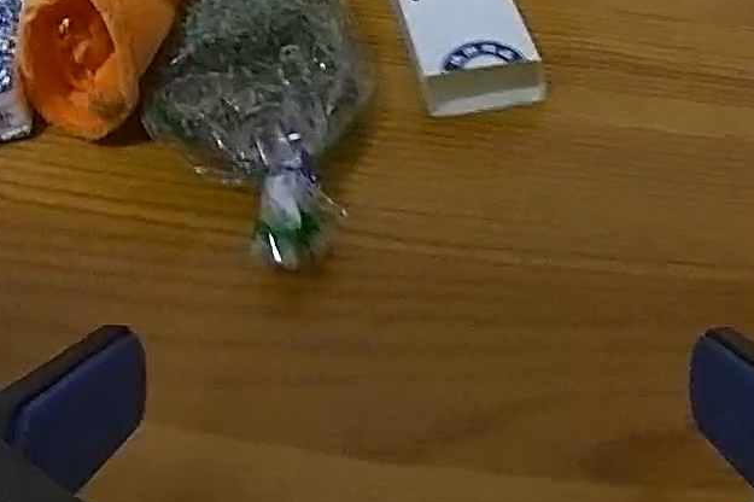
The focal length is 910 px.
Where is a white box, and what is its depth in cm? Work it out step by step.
Location: (472, 46)
Opposite edges: (408, 41), (514, 6)
Size in pixels = √((514 − 408)² + (41 − 6)²) = 112 px
True size ≈ 3.1 cm
Depth = focal length × true size ÷ size in pixels = 910 × 3.1 ÷ 112 = 25.2 cm
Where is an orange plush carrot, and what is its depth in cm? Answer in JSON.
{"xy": [76, 57], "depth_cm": 22.9}
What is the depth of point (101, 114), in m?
0.214
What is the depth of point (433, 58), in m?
0.228
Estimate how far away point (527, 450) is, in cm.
17.1
